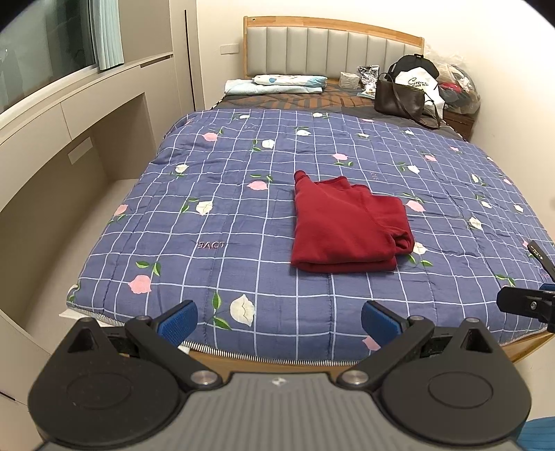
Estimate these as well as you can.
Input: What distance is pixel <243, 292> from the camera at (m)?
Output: Roughly 0.429 meters
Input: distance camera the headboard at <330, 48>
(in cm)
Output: Roughly 153.5 centimeters
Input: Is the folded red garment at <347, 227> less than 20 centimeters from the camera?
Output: Nope
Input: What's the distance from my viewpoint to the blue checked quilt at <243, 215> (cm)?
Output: Roughly 57.1 centimeters
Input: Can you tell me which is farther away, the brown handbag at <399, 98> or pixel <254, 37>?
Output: Pixel <254, 37>
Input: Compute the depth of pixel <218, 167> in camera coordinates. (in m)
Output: Roughly 0.726 meters
